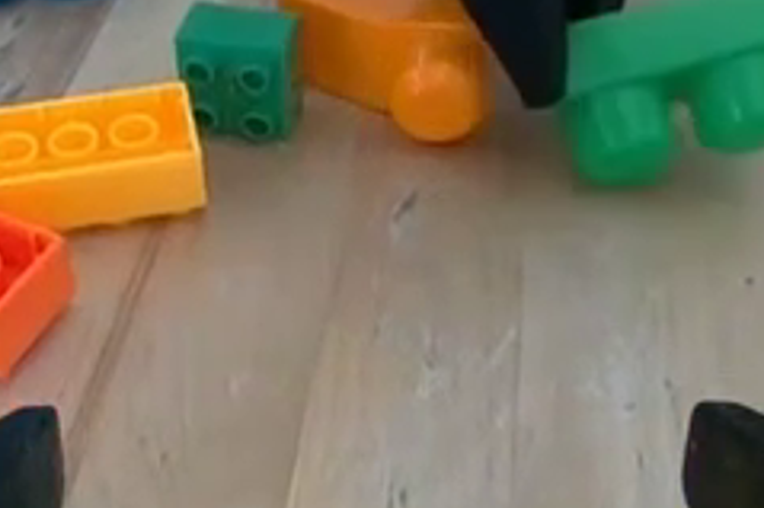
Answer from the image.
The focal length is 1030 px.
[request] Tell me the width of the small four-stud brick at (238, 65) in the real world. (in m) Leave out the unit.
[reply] 0.034
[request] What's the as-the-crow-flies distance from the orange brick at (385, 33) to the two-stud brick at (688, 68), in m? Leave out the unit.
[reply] 0.081
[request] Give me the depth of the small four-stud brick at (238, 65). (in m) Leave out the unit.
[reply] 0.285
